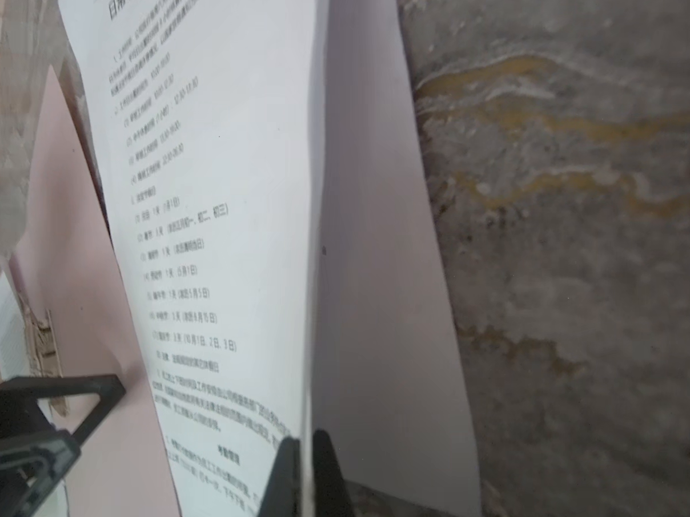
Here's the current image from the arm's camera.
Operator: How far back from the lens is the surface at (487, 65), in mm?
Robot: about 81 mm
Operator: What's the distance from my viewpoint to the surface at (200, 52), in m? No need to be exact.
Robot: about 0.13 m
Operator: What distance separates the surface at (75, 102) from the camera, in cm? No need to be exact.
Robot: about 24 cm
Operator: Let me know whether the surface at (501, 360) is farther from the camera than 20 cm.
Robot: nope
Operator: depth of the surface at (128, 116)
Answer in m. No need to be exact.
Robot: about 0.18 m
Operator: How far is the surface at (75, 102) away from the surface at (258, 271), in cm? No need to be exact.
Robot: about 22 cm
